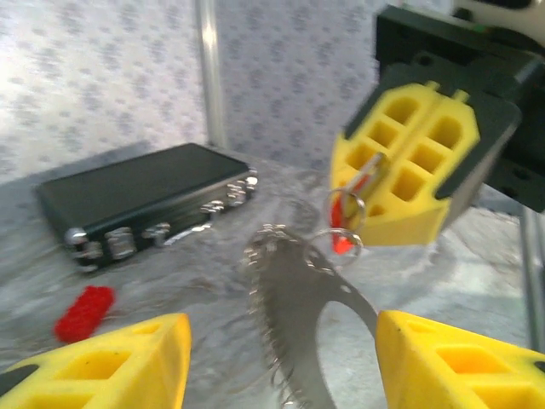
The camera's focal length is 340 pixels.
distance camera to the red block seen at (77, 325) (m) = 0.34
estimated width of the red block seen at (77, 325) (m) = 0.04
